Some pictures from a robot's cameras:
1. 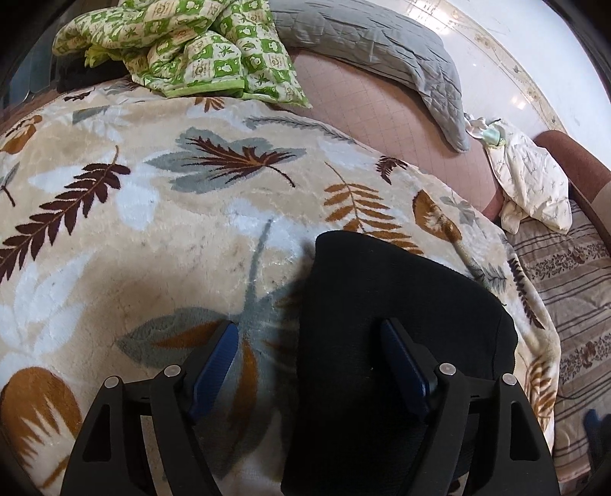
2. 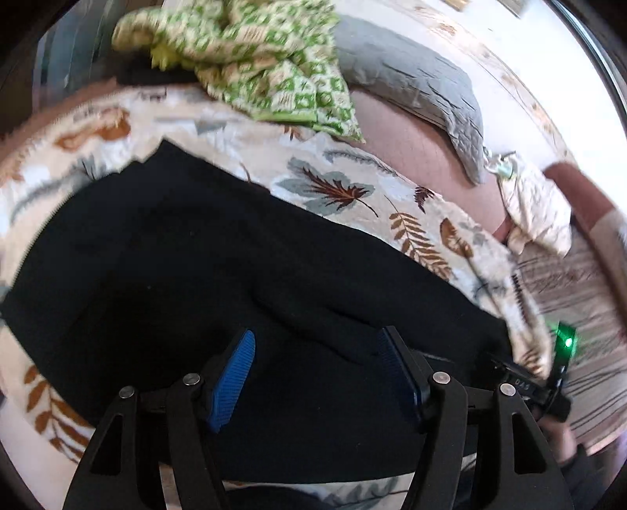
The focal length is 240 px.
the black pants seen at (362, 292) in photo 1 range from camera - 4.7 inches
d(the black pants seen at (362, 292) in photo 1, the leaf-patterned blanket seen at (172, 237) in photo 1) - 4.8 inches
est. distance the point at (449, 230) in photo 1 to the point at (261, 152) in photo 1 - 11.3 inches
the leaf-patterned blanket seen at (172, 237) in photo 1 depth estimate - 5.3 inches
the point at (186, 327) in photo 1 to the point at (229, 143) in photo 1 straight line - 8.3 inches
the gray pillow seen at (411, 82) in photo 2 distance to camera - 15.5 inches
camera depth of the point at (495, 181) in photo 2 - 21.7 inches
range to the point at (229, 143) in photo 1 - 9.2 inches
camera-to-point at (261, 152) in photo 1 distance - 9.5 inches
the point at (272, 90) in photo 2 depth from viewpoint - 13.8 inches
